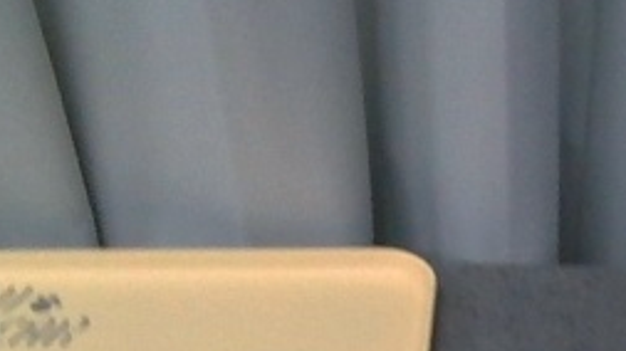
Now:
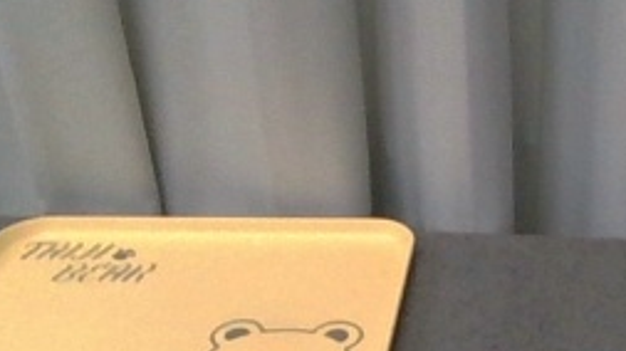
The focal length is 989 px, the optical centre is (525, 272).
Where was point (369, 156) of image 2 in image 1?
[371, 172]
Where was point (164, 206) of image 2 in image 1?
[100, 232]
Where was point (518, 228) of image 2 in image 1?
[564, 255]
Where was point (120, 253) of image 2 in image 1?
[39, 302]
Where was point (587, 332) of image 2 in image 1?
out of view
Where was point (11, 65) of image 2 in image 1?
out of view
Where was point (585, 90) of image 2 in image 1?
out of view
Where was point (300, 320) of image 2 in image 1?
out of view
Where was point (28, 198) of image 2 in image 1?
out of view
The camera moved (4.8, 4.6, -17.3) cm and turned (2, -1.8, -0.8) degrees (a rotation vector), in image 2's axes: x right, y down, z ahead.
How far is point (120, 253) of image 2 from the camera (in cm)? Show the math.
In image 1: (39, 302)
Lens distortion: small
Without the rotation = (39, 302) rotated by (-2, 1.8, 0.8) degrees = (76, 329)
Parallax in y = 329 - 253 = 76 px
Pixels from centre = 329 - 272 = 57 px
Depth = (focal length * move down - pixels from centre * move ahead) / parallax = (989 * 4.6 - 57 * (-17.3)) / 76 = (4549.4 - (-986.1)) / 76 = 5535.5 / 76 = 72.8 cm
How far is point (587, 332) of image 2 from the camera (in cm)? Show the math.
In image 1: out of view, so can't triangulate
Depth: about 64.1 cm
